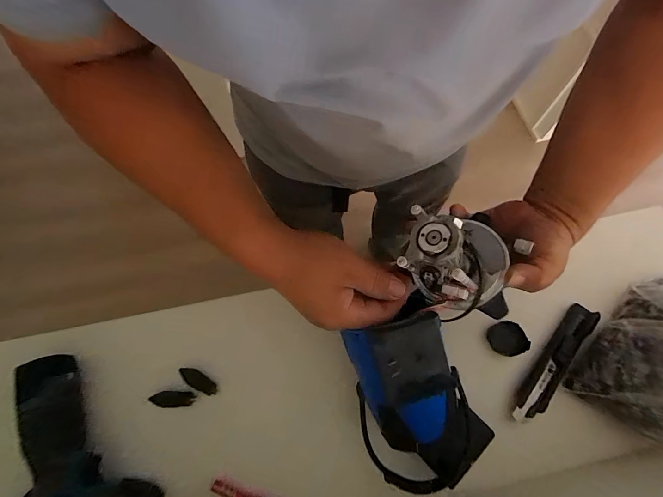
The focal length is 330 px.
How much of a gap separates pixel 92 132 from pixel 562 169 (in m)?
0.433

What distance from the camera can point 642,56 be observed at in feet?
0.939

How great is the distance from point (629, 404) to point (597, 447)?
3.69 inches

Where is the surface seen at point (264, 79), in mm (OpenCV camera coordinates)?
(-48, -120, 237)

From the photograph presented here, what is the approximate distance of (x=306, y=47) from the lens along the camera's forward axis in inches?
8.65

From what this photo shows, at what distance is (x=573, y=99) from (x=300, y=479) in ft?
1.645

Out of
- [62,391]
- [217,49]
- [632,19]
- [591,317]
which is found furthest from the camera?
[591,317]

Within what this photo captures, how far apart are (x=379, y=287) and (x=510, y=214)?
19.2 centimetres

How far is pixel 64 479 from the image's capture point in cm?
33.3

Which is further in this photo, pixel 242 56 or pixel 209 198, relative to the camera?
pixel 209 198

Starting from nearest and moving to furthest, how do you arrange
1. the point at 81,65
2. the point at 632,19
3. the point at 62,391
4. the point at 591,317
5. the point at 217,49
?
the point at 217,49 → the point at 81,65 → the point at 632,19 → the point at 62,391 → the point at 591,317

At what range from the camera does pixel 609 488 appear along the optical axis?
29.4 centimetres

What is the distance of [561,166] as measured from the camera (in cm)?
34.7

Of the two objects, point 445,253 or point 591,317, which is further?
point 591,317

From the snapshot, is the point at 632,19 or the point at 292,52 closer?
the point at 292,52

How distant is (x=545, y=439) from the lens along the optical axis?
1.354ft

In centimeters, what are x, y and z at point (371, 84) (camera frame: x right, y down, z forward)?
(3.0, -12.0, 24.4)

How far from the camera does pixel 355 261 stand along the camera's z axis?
0.928 feet

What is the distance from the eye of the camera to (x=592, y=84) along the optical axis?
0.320m

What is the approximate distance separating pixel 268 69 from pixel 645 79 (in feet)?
1.049

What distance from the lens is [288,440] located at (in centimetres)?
40.9

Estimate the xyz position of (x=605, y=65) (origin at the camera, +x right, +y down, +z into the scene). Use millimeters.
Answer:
(254, -170, 309)

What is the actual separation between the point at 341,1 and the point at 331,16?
10mm
